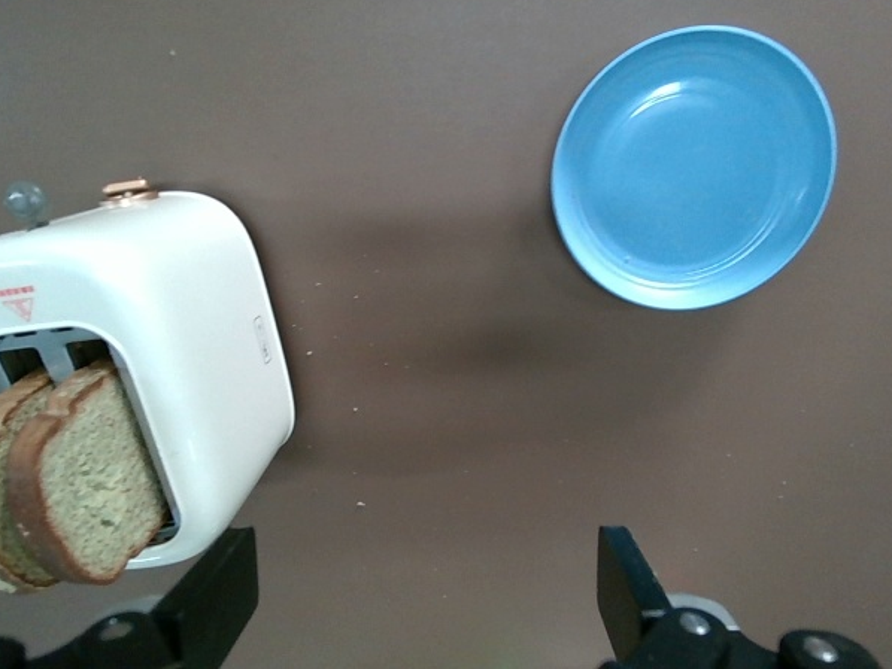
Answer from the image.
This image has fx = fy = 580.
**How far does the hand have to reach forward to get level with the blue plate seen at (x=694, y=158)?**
275 millimeters.

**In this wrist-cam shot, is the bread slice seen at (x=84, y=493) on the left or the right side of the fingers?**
Left.

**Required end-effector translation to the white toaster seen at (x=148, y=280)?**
170 millimeters to the left; 69 millimeters up; 167 millimeters forward.

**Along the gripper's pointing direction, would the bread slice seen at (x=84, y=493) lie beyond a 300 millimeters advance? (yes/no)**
No.

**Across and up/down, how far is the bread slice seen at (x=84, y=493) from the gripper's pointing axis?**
193 millimeters to the left; 44 millimeters down.

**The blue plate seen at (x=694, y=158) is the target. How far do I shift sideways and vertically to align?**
178 millimeters to the right; 156 millimeters up.

